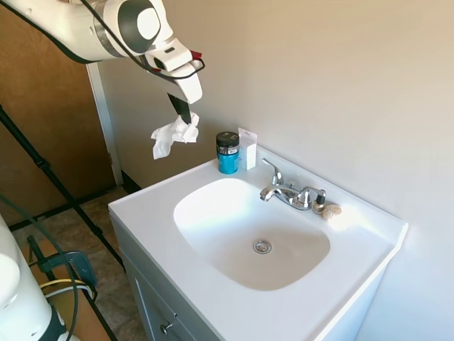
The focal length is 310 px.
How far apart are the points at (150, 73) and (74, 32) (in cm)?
22.3
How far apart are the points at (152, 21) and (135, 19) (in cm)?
4.5
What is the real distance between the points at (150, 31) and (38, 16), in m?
0.169
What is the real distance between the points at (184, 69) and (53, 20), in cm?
23.3
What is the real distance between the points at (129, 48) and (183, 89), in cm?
13.6
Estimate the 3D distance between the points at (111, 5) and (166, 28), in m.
0.133
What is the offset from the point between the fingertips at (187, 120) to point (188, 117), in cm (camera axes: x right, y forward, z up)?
0.7, -1.3, 0.6
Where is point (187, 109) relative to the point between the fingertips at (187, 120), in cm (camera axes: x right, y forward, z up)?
0.7, -3.1, 2.2
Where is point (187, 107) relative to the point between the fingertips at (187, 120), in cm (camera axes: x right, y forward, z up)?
0.7, -3.6, 2.7
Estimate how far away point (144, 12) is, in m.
0.541
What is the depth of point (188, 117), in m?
0.800
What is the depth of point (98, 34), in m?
0.536
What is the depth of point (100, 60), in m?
0.591
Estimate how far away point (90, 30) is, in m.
0.536
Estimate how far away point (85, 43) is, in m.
0.551
